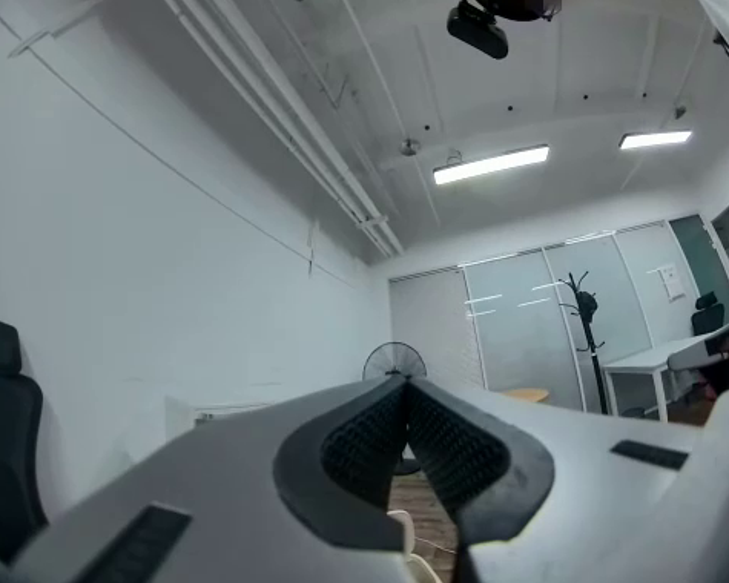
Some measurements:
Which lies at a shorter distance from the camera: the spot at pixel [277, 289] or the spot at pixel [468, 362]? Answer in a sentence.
The spot at pixel [277, 289] is nearer.
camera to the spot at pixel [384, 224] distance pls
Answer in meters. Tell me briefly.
2.58 m.
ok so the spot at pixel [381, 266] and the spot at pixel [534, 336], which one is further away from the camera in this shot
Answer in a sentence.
That would be the spot at pixel [381, 266].
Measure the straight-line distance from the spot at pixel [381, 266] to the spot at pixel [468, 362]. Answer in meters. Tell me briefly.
Estimated: 1.76 m.
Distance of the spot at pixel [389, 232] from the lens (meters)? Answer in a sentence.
The depth is 2.72 m.
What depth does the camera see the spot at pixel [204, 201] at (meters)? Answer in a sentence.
That's 1.25 m.
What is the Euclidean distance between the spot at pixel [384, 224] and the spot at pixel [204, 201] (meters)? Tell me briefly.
Roughly 1.82 m in a straight line.
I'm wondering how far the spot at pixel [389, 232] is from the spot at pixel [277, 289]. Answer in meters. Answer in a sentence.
It's about 1.53 m.
